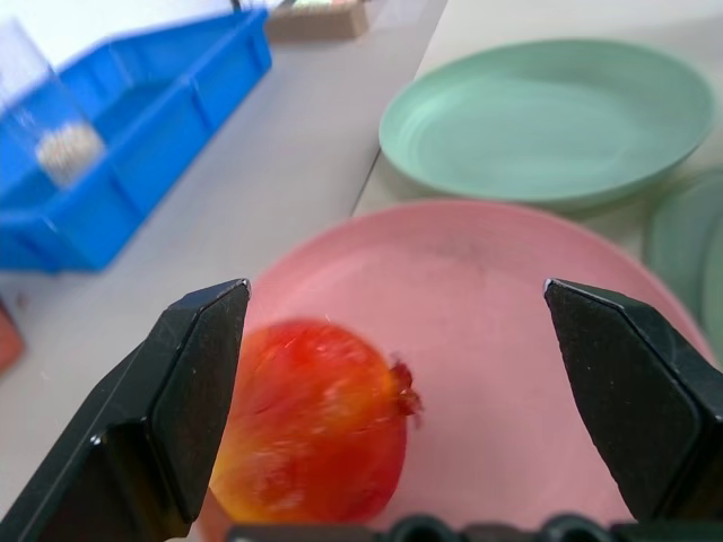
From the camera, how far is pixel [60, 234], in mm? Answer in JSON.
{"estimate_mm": 279}
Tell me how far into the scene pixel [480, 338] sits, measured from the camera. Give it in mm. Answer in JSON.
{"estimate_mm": 195}
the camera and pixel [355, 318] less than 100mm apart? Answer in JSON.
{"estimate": false}
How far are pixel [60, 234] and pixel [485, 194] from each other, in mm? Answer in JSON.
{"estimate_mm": 261}
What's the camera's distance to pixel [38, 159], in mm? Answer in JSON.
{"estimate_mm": 412}
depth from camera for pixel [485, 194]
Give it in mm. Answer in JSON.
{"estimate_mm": 248}
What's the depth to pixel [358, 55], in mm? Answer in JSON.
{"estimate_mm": 482}
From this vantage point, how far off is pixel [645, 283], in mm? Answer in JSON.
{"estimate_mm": 170}
